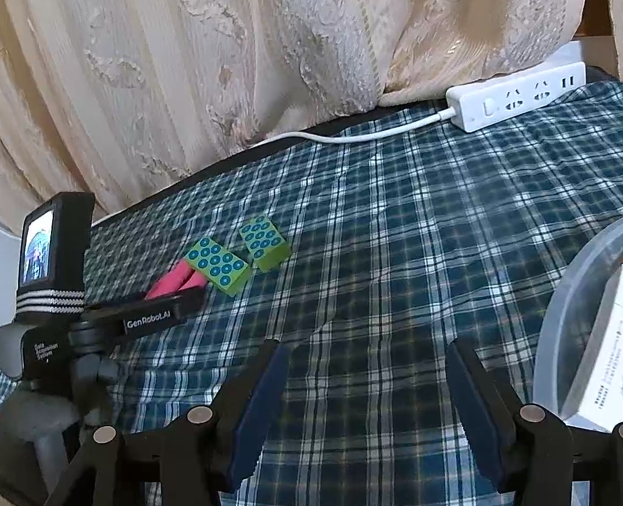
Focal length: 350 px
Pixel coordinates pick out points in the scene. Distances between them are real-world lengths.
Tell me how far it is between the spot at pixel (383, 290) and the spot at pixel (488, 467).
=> 147 millimetres
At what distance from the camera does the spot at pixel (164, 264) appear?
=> 344 millimetres
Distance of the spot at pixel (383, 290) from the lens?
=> 207 millimetres
